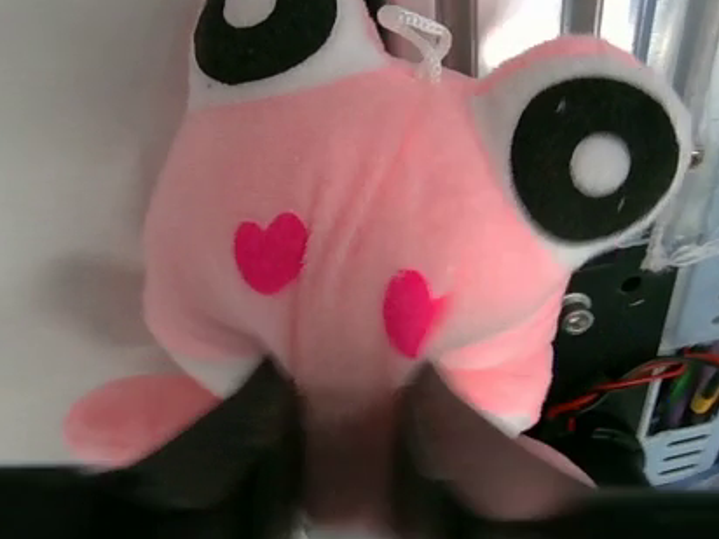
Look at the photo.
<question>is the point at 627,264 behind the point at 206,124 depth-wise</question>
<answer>Yep</answer>
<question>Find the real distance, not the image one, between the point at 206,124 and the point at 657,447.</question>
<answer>24.0 cm</answer>
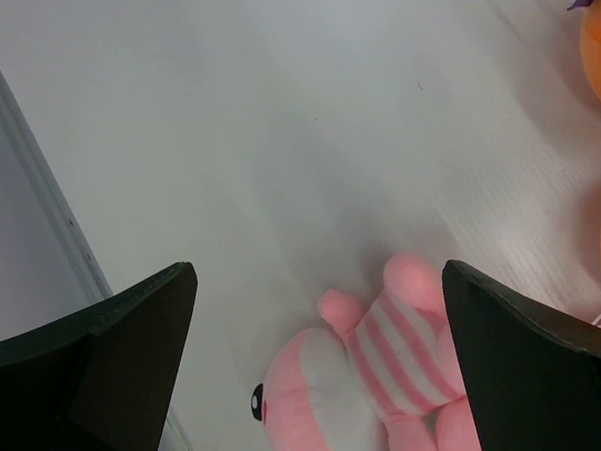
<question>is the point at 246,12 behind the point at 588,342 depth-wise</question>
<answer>Yep</answer>
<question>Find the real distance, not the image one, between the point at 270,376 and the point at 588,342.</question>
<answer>25.9 cm</answer>
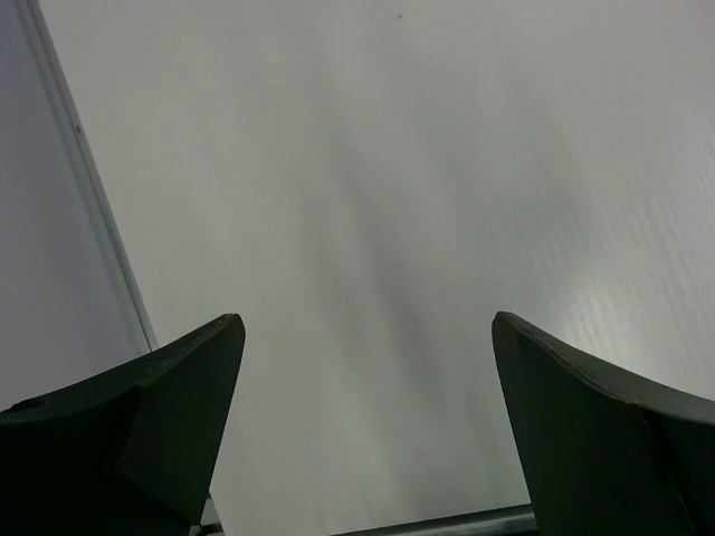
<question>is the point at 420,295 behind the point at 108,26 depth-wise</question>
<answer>Nope</answer>
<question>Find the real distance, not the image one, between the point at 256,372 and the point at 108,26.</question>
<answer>29.4 cm</answer>
